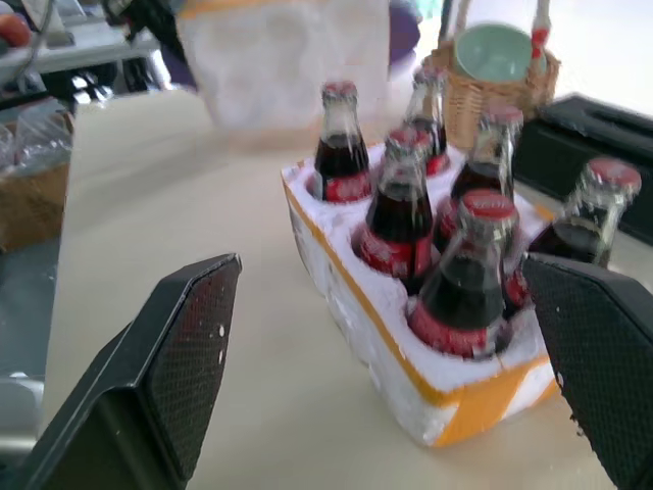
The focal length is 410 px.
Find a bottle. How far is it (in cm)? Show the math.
Location: (341, 181)
Opposite edges: (341, 82), (341, 202)
Apparent size = 202 - 82 = 120 px
Physical size ≈ 9.3 cm
Depth = focal length * physical size / apparent size = 410 * 9.3 / 120 = 31.8 cm
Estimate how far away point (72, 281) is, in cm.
41.8
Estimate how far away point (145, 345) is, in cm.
6.2
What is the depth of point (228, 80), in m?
0.483
